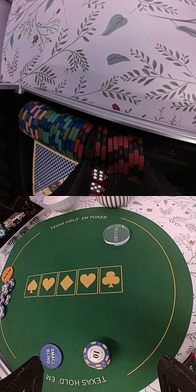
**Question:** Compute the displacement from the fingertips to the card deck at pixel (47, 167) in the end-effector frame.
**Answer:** 3.0 in to the left, 1.5 in down, 0.7 in forward

